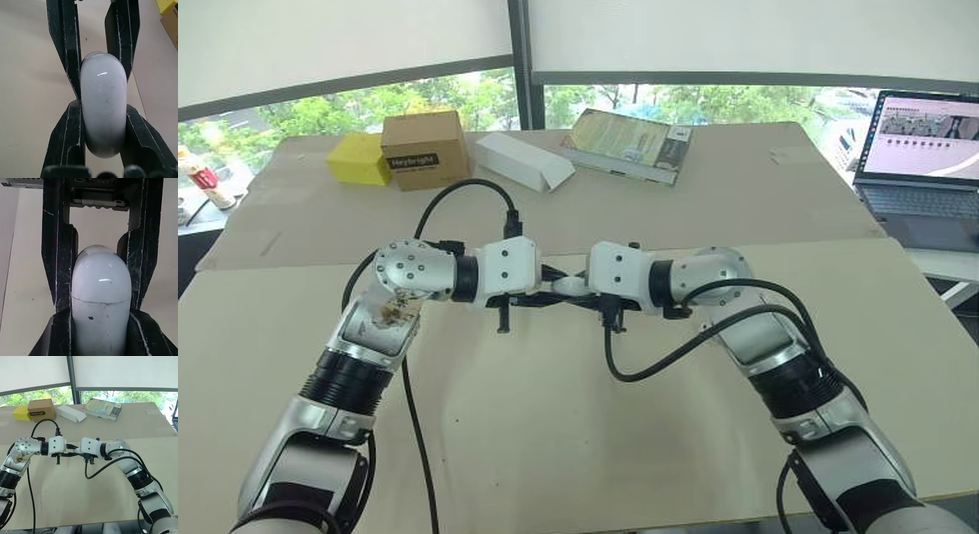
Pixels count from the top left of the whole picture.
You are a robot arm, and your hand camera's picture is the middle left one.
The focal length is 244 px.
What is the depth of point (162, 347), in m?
0.069
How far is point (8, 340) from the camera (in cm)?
24.8
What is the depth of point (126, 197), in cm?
12.3
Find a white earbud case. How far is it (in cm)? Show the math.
Pixel: (101, 315)
Edge pixels: (71, 308), (129, 308)
Size in pixels = 129 − 71 = 58 px
Real size ≈ 1.9 cm
Depth = focal length × real size / size in pixels = 244 × 1.9 / 58 = 8.0 cm
